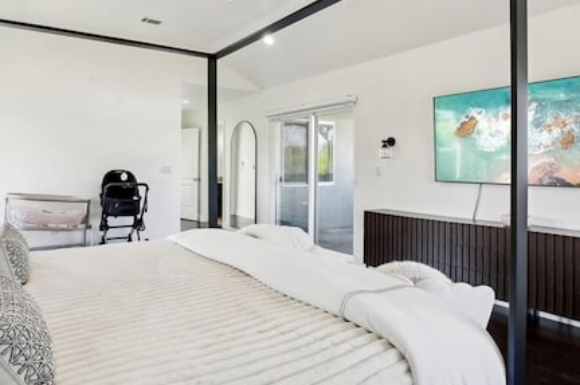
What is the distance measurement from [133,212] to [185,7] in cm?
259

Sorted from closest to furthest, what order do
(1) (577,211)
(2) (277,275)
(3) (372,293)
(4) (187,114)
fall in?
1. (3) (372,293)
2. (2) (277,275)
3. (1) (577,211)
4. (4) (187,114)

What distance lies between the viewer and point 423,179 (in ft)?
14.4

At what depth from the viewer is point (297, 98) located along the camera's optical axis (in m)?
5.93

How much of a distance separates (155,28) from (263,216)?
3410 millimetres

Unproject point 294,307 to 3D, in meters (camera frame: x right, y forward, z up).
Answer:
(0.01, 1.57, -0.42)

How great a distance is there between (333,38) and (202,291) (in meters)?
3.71

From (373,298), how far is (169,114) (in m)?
5.03

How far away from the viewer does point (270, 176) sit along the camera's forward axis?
258 inches

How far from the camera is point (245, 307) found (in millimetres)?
1558

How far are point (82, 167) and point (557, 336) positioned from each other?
5200 millimetres

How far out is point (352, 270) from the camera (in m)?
1.78

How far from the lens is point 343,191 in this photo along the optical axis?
5.98 meters

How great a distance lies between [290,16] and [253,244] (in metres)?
1.42

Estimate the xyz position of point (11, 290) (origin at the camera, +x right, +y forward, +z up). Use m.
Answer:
(-0.81, 1.15, -0.29)

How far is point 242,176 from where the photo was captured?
24.2ft

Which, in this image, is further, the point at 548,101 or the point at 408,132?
the point at 408,132

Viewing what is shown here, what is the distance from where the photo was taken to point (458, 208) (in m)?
4.10

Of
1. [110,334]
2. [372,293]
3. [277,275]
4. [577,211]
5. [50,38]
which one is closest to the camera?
[110,334]

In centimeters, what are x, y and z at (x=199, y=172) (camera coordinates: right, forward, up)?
(-177, 786, 40)

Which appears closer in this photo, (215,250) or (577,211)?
(215,250)

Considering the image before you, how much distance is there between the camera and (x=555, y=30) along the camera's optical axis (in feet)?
11.1
